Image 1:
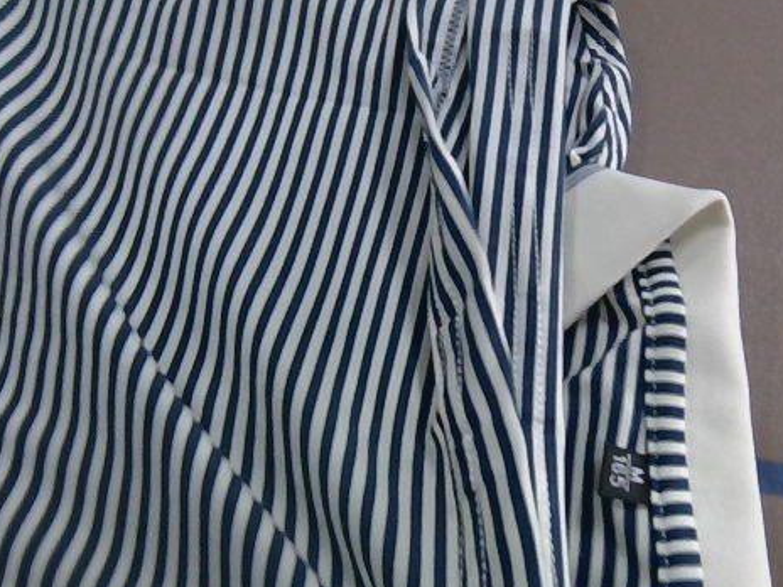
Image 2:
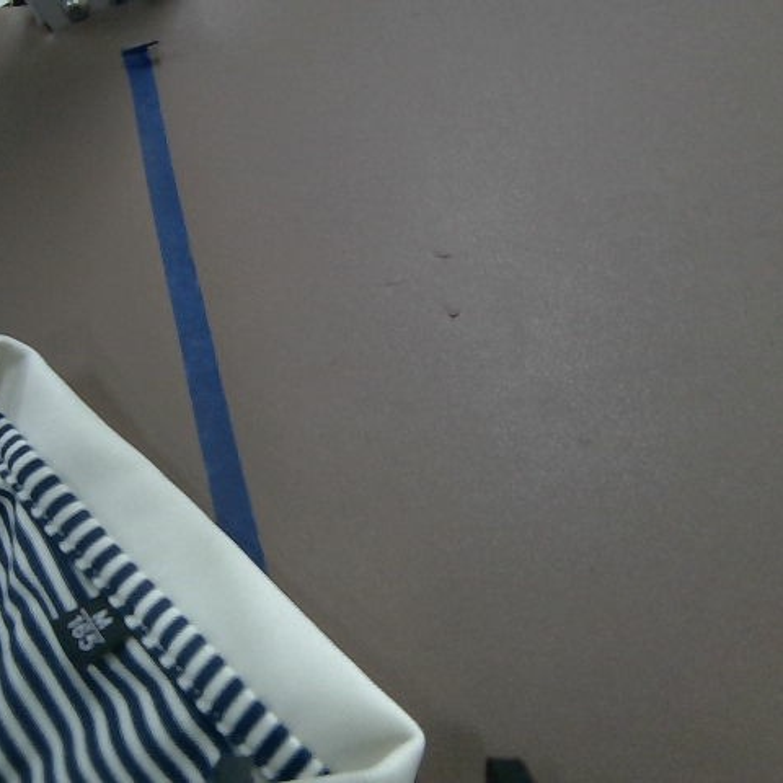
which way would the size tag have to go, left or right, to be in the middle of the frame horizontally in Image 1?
Left.
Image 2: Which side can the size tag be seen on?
Left.
